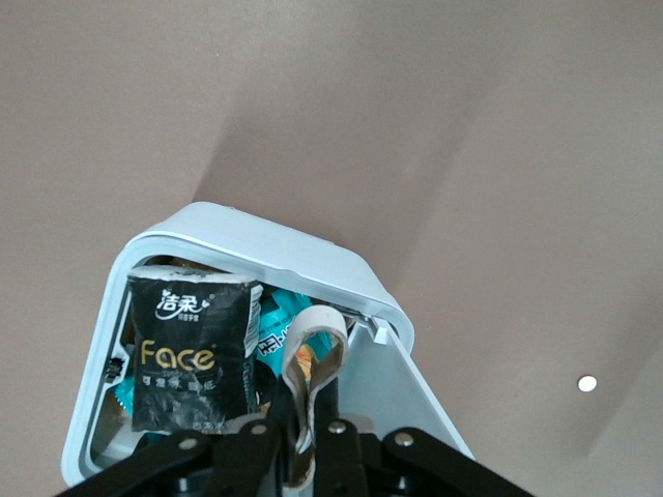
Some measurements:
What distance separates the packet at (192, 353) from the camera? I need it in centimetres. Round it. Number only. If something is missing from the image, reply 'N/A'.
18
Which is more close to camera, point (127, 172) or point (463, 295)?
point (127, 172)
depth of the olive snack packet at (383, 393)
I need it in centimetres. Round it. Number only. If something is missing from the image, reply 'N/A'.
N/A
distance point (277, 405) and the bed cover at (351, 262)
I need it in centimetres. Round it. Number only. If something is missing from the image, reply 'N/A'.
N/A
